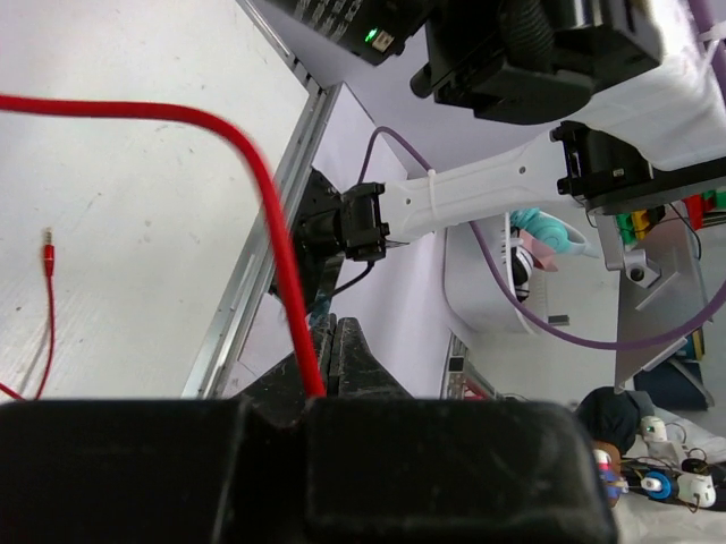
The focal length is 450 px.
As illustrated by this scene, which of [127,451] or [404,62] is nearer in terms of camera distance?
[127,451]

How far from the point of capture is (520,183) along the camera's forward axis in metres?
0.40

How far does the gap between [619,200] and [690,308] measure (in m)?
0.50

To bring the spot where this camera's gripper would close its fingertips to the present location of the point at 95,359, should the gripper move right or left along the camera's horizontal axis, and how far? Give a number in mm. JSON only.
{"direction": "left", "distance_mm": 211}

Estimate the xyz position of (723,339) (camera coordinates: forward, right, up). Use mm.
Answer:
(2096, 1755, -301)

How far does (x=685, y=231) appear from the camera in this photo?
2.664 feet

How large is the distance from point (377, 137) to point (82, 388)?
615 mm

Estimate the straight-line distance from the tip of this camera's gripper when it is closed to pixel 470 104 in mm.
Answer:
92

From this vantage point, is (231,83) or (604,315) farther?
(604,315)

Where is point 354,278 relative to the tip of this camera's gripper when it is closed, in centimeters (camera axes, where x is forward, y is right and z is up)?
(51.3, 0.5, 1.4)

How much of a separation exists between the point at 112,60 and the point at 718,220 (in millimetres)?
2671

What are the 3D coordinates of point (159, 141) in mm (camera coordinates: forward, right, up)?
(447, -197, 137)

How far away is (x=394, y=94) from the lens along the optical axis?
0.73 metres

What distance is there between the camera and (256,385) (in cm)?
8.9

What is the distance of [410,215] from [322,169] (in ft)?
0.75

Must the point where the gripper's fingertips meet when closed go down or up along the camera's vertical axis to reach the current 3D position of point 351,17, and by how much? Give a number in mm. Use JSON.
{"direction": "up", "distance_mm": 93}

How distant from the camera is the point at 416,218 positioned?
0.48 meters

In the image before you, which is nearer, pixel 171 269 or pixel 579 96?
pixel 579 96

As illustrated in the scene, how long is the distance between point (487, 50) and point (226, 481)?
0.482 feet

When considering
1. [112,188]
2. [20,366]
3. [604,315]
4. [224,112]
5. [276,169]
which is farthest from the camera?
[604,315]

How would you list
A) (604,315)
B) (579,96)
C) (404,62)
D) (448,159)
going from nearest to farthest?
(579,96), (404,62), (448,159), (604,315)

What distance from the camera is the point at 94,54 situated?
0.40 m

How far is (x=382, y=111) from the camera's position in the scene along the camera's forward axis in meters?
0.76

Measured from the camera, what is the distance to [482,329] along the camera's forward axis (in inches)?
38.96

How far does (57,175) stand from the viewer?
36.5cm

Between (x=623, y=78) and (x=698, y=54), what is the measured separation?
2.81 inches

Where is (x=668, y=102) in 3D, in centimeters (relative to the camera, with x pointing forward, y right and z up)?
(22.5, 16.1, 8.9)
